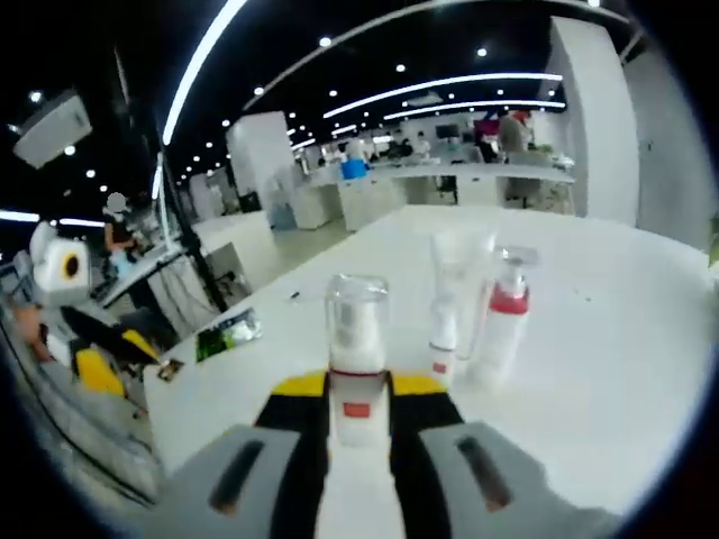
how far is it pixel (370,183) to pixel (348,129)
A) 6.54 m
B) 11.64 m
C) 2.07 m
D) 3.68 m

D

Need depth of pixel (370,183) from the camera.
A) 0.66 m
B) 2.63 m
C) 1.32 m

B

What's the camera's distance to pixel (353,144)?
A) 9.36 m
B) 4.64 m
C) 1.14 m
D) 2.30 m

B

